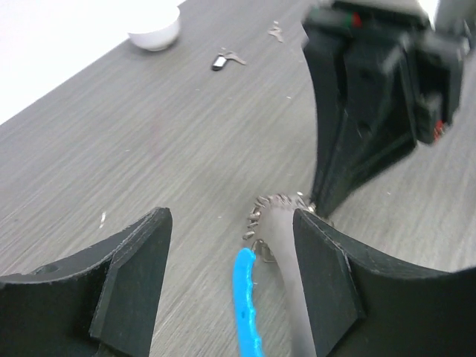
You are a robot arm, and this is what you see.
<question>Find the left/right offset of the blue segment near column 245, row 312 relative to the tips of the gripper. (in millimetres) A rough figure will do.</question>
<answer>right: 10</answer>
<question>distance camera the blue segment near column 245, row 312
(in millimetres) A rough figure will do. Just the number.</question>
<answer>261</answer>
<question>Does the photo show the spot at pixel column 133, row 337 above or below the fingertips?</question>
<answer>below</answer>
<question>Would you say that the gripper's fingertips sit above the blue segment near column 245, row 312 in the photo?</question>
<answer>yes</answer>
